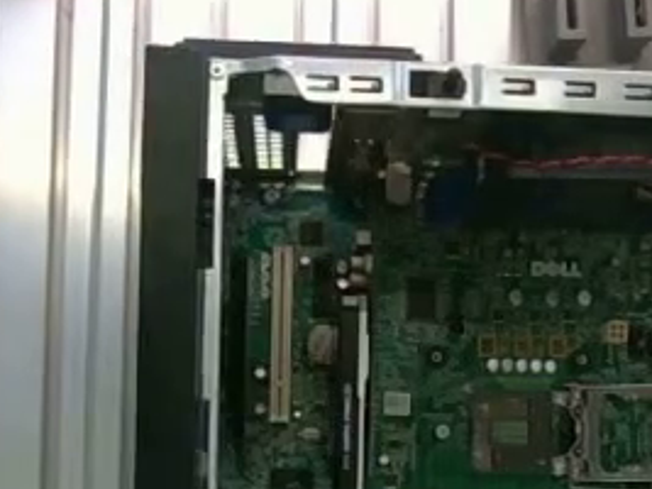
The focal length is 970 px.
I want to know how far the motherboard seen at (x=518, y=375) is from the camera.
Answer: About 48.4 cm from the camera.
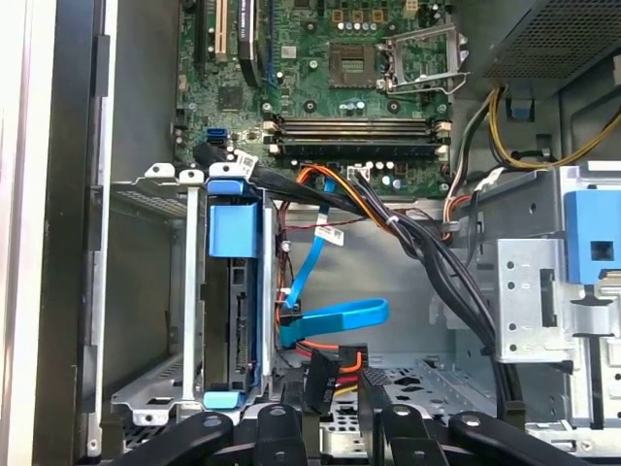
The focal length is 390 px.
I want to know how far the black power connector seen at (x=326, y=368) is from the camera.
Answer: About 16.0 cm from the camera.
